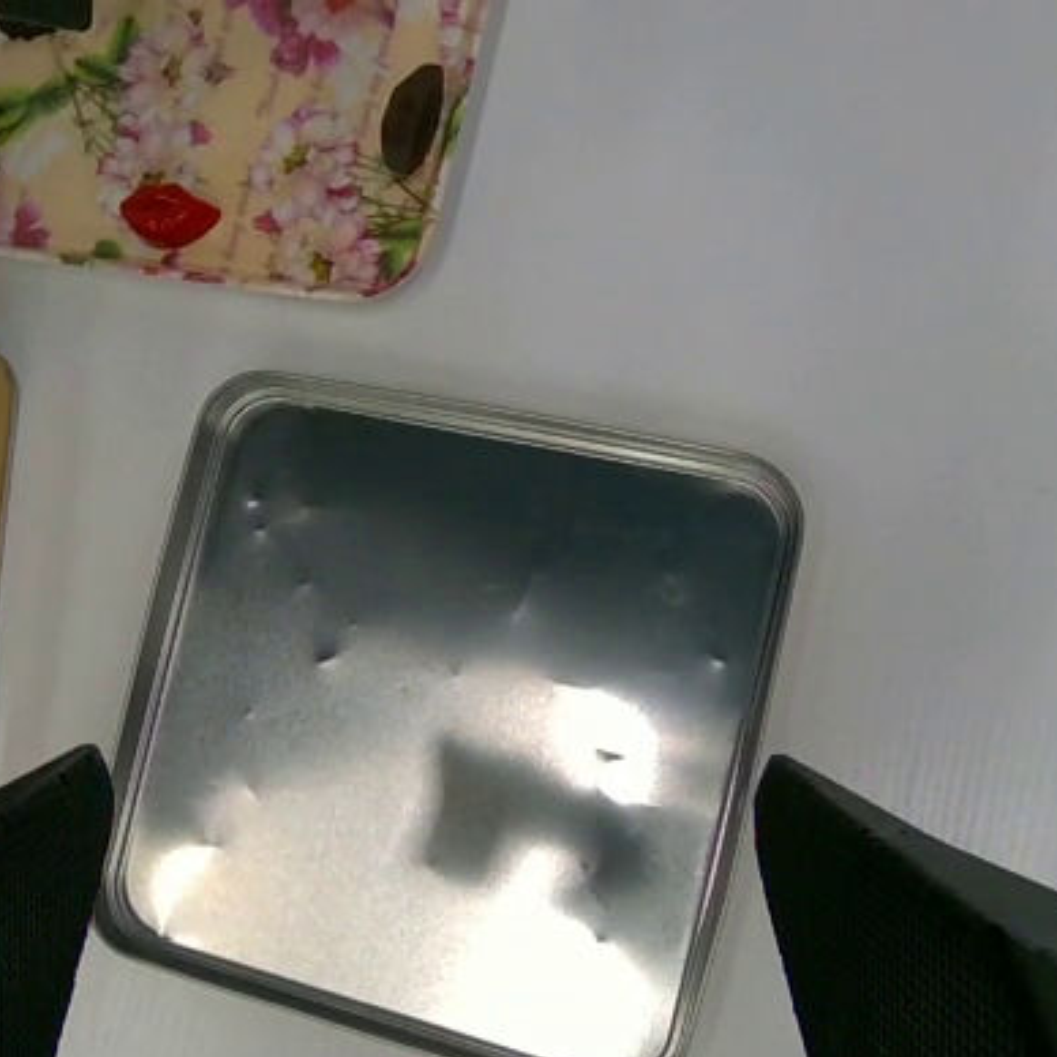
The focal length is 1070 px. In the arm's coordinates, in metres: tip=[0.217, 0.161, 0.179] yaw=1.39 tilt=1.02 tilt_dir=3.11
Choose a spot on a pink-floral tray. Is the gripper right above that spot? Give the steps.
Pink-floral tray: pixel (246, 102)
Where the gripper would land: (572, 785)
Gap right in the image ~ -0.102 m
Gap up in the image ~ 0.221 m
Image right, in the arm's axes = (cos(yaw), sin(yaw)) = (cos(1.39), sin(1.39)) = (0.180, 0.984)
Image up, in the arm's axes = (-sin(yaw), cos(yaw)) = (-0.984, 0.180)
Move = gap right * image right + gap up * image up = -0.102 * (0.180, 0.984) + 0.221 * (-0.984, 0.180) = (-0.236, -0.061) m
New position = tip + move = (0.217, 0.161) + (-0.236, -0.061) = (-0.019, 0.100) m
Distance to move = sqrt((-0.236)**2 + (-0.061)**2) = 0.244 m
Lined up (within 0.02 m)? 0.244 >= 0.02, so no
